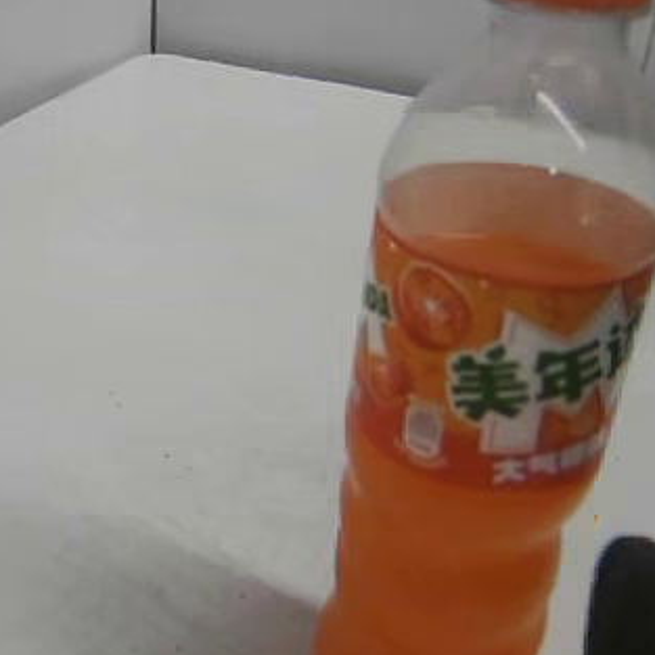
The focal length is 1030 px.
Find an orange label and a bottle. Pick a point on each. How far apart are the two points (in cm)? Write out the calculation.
Orange label: pixel (488, 377), depth: about 21.5 cm
Bottle: pixel (524, 212), depth: about 20.4 cm
Offset in the image plane: about 3.4 cm
Depth offset = 21.5 - 20.4 = 1.1 cm
Total distance = sqrt(offset in the image plane^2 + depth offset^2) = sqrt(3.4^2 + 1.1^2) = 3.6 cm
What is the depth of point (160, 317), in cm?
51.8
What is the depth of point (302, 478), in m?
0.42
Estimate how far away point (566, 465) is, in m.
0.23
